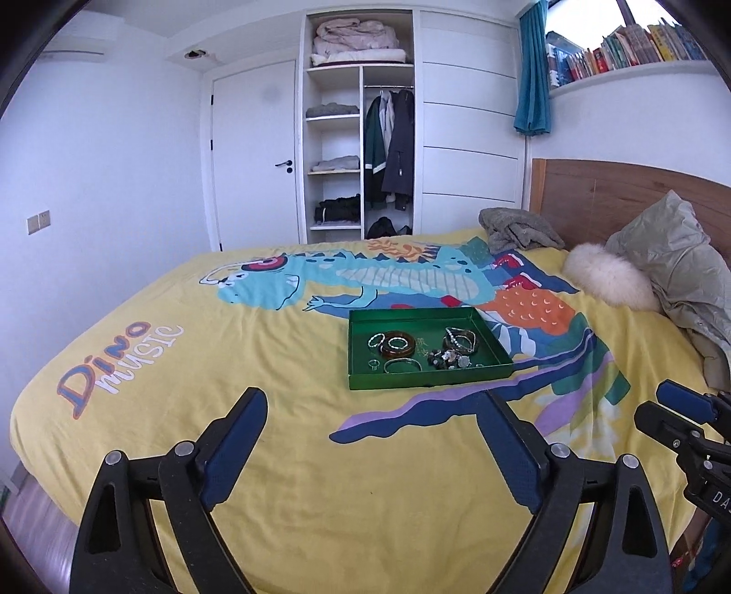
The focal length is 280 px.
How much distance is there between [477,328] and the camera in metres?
0.62

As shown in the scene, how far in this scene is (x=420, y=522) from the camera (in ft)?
0.84

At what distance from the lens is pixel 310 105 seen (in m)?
1.48

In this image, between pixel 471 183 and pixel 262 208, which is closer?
pixel 471 183

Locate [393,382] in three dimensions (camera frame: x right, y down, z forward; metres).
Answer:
(0.036, 0.117, 0.455)

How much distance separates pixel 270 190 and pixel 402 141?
1235 mm

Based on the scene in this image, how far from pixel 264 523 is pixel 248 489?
5.3cm

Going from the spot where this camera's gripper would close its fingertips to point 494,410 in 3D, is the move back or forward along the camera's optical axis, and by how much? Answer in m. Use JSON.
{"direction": "back", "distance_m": 0.034}

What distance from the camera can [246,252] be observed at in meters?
1.27

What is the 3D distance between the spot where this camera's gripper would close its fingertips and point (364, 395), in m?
0.33

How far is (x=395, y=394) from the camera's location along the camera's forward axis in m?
0.44

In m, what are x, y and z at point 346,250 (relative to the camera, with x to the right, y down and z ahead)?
(-0.107, -0.256, 1.162)

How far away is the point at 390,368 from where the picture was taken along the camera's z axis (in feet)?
1.67

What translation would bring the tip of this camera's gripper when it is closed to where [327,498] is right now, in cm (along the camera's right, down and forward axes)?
(-5.5, 19.6, 15.8)

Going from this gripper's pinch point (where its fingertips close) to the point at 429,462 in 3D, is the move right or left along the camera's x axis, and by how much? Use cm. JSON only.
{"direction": "right", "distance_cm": 7.7}

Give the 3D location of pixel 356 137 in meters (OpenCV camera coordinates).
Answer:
(-0.124, -1.367, 1.904)

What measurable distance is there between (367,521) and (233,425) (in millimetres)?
276

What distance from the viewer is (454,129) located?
1396 millimetres

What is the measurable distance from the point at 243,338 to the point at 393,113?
1649mm

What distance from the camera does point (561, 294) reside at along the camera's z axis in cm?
59.9

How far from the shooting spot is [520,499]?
0.217 feet

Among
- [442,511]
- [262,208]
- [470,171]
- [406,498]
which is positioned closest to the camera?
[442,511]

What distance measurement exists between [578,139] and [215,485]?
158.8cm

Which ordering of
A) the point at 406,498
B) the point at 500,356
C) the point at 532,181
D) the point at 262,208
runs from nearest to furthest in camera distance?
the point at 406,498 → the point at 500,356 → the point at 532,181 → the point at 262,208

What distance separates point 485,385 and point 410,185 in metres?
1.46

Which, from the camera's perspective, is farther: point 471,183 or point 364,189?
point 364,189

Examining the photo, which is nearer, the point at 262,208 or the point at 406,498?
the point at 406,498
